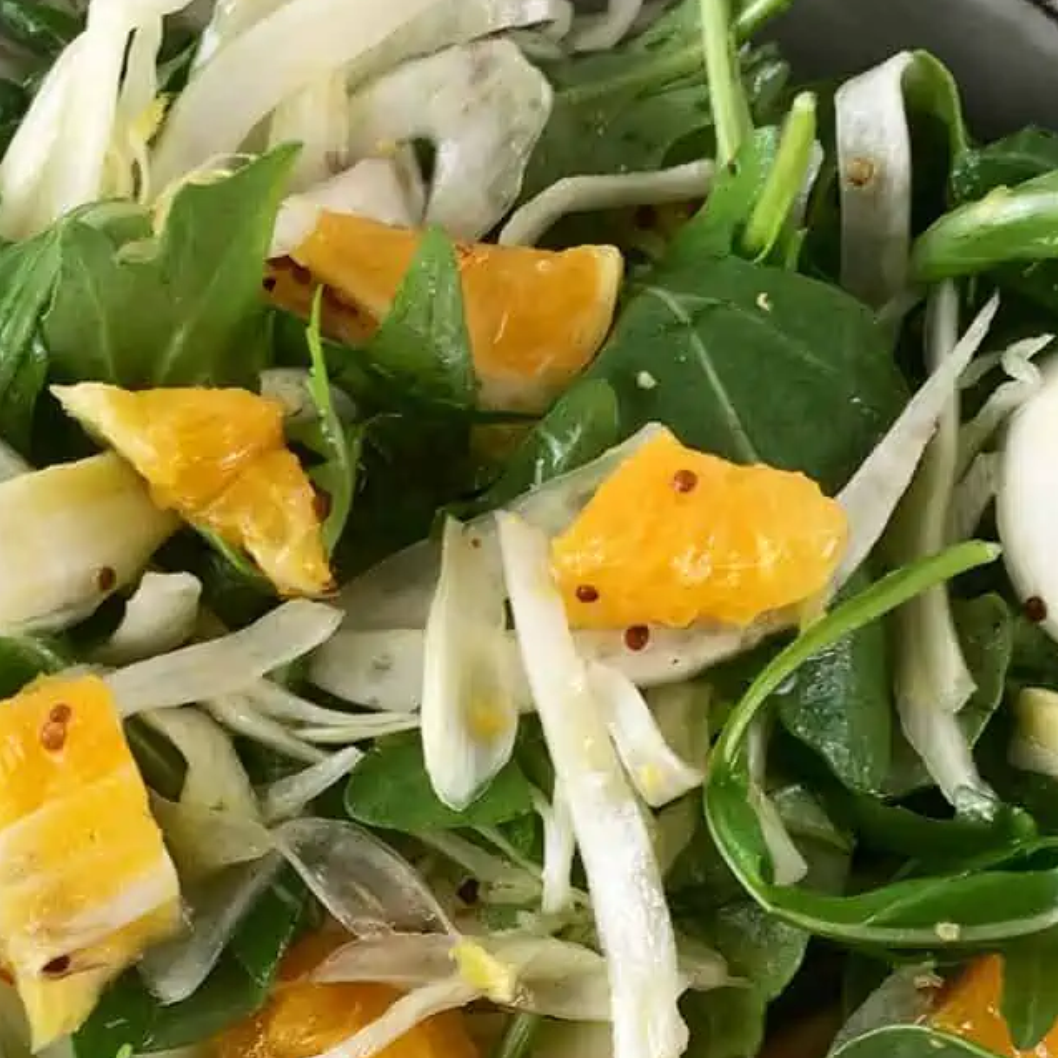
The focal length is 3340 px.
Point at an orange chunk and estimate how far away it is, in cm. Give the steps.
Pixel: (58, 841)
Endpoints: (27, 690), (88, 1010)
Size in pixels = √((88 − 27)² + (1010 − 690)²) = 326 px
Actual size ≈ 3.5 cm
Distance = focal length × actual size ÷ size in pixels = 3340 × 3.5 ÷ 326 = 35.9 cm
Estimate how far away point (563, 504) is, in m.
0.372
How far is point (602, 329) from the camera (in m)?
0.389
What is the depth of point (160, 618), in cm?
37.4
